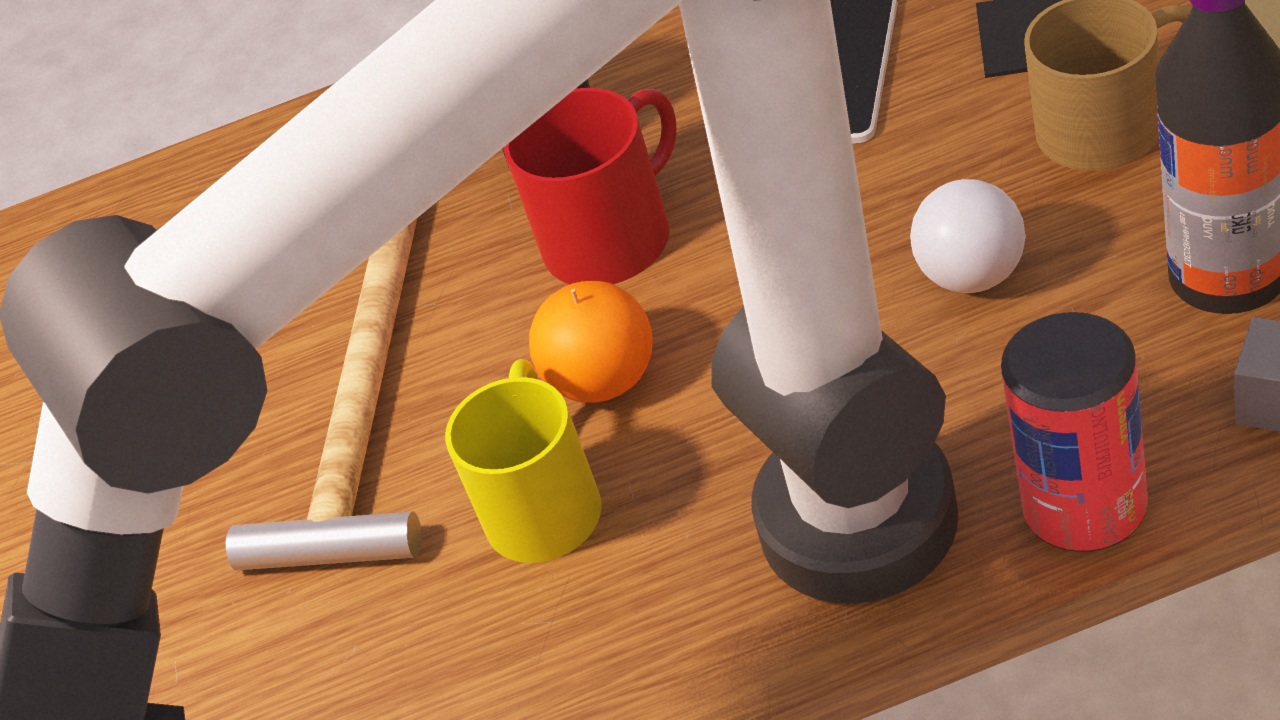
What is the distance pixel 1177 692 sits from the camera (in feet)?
5.869

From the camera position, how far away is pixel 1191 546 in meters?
1.123

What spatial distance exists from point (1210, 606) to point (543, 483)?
2.856 ft

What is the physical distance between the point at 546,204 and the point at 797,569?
0.303m

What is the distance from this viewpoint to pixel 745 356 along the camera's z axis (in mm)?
1088

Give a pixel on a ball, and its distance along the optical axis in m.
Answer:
(967, 236), 1.233 m

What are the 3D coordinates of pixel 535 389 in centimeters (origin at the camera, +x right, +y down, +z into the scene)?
(-5.8, 1.6, 120.2)

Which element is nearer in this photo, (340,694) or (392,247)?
(340,694)

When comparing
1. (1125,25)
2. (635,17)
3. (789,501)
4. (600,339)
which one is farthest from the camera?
(1125,25)

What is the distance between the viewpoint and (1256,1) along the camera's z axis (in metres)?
1.717

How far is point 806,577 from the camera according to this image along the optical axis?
1.138 metres

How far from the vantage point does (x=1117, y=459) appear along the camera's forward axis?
1.084 metres

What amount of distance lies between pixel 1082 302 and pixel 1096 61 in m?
0.189

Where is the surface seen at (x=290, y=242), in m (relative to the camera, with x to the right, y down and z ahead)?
(-0.142, -0.048, 0.873)

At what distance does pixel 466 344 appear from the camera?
53.02 inches

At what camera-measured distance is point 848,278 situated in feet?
3.318

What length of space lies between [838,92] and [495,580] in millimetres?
396

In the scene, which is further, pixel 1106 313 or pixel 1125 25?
pixel 1125 25
